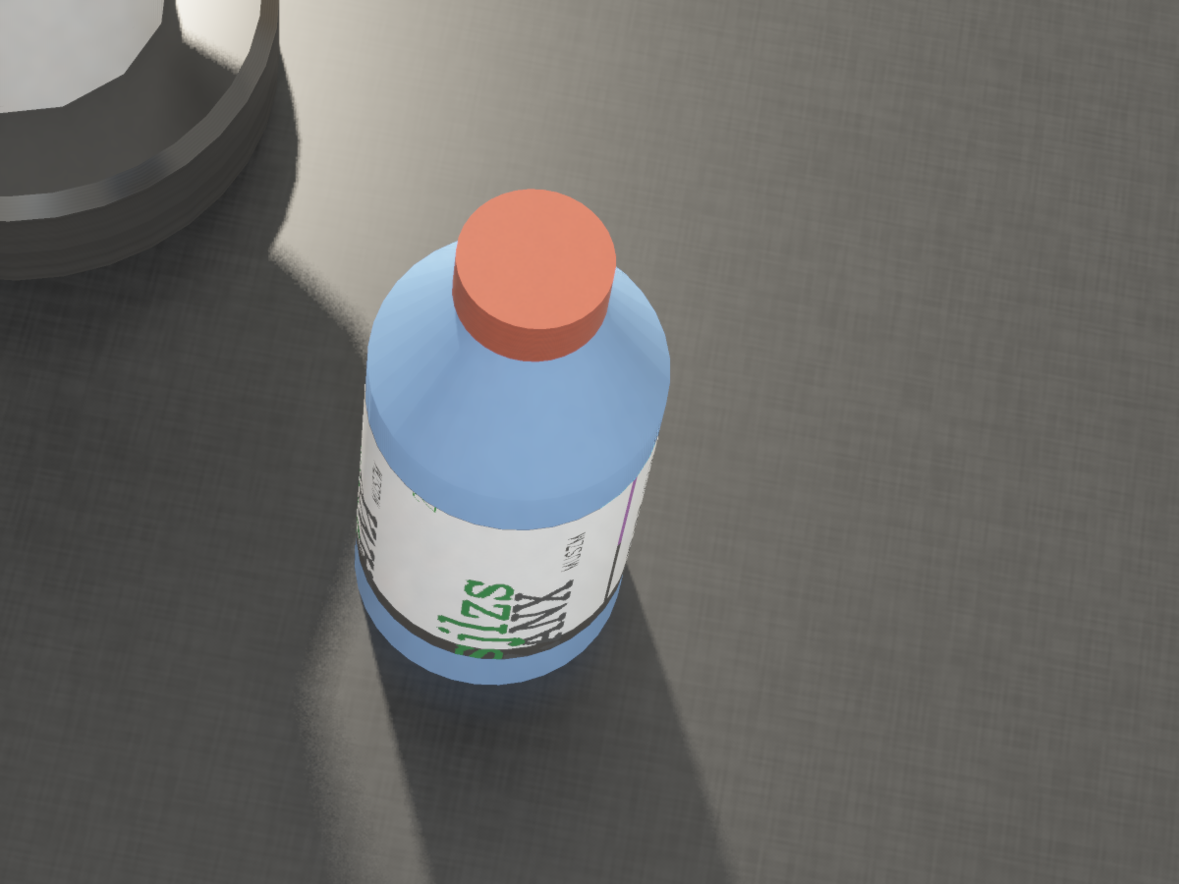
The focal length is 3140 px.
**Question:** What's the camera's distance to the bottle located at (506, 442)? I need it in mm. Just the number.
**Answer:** 603

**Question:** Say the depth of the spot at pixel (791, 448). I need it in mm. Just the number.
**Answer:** 728

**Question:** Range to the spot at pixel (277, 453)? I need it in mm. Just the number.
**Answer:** 716

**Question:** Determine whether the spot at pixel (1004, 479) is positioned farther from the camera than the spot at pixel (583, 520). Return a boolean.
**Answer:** true

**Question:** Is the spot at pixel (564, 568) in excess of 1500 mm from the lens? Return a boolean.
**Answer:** false

